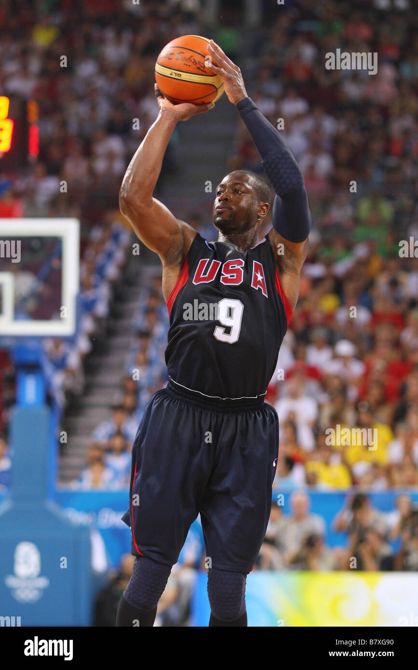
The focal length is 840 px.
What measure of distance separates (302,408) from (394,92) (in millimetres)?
5627

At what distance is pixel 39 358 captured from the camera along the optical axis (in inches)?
236

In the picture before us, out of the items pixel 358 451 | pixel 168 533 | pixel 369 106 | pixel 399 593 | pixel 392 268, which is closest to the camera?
pixel 168 533

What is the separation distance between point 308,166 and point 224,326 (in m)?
7.73

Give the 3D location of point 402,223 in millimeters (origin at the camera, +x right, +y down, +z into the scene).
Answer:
(2242, -1293, 9766)

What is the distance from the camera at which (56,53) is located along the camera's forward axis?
12.7m

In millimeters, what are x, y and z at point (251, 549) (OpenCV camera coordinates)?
(166, 833, 3277)

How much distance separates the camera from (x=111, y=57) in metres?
12.4

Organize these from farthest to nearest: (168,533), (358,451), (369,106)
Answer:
(369,106) > (358,451) > (168,533)

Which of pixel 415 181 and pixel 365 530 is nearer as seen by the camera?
pixel 365 530

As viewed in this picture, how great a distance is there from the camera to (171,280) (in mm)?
3428

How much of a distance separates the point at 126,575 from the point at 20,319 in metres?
1.99

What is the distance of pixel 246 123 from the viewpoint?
3363mm

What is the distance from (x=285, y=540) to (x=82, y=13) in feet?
32.8

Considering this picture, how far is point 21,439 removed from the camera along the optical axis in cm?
577

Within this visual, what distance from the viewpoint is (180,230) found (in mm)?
3416

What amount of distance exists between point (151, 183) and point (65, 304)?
2763 mm

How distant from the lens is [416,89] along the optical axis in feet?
37.9

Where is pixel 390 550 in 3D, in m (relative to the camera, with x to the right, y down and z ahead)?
(1.35, 1.60, 6.28)

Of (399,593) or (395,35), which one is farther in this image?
(395,35)

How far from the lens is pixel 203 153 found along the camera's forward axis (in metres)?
11.7

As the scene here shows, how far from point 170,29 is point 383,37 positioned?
317 centimetres

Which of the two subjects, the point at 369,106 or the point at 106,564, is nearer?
the point at 106,564
